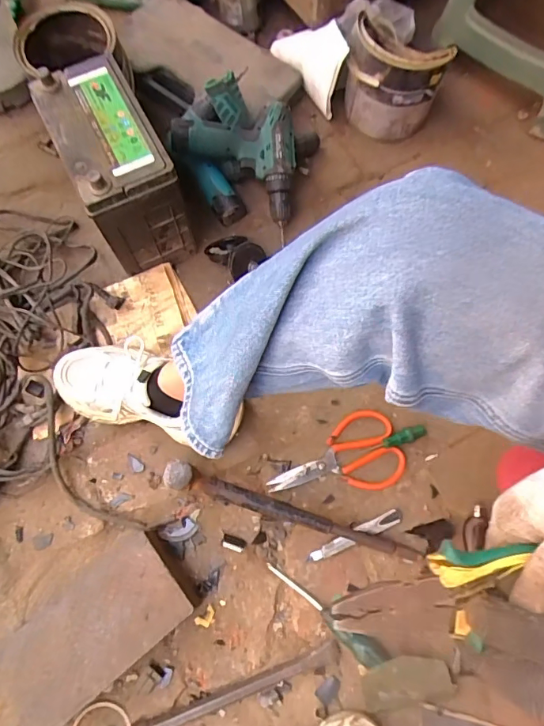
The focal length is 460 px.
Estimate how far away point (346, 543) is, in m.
0.612
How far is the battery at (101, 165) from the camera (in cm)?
63.9
